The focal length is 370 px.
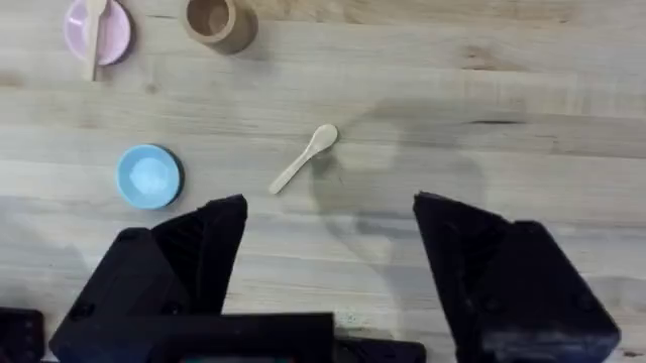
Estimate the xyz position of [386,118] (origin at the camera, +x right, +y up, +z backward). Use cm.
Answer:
(6.8, 6.7, -43.1)

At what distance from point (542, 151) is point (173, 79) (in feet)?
1.45

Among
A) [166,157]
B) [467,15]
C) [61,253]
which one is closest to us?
[467,15]

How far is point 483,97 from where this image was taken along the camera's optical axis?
423 millimetres

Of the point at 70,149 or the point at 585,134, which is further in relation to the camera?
the point at 70,149

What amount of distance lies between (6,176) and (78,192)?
94mm

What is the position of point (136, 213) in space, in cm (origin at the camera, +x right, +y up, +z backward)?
(-23.8, -4.6, -46.1)

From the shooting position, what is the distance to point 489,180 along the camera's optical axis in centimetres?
43.2

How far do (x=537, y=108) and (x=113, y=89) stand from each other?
49.9 cm

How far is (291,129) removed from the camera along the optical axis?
439mm

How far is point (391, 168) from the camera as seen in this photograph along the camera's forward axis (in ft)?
1.43

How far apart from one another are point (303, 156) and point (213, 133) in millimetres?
112

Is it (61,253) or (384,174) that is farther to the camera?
(61,253)

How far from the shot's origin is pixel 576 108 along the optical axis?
0.42 m

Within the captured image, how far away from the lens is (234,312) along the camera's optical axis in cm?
46.9

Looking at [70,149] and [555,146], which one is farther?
[70,149]

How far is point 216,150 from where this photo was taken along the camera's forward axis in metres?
0.45

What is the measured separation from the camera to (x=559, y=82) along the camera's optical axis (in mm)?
417

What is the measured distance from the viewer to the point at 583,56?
1.352ft

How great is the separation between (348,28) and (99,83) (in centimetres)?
30.6

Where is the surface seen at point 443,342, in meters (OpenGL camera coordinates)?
(0.144, -0.206, -0.456)

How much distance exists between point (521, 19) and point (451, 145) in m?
0.16

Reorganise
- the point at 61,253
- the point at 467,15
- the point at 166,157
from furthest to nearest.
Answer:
the point at 61,253 > the point at 166,157 > the point at 467,15
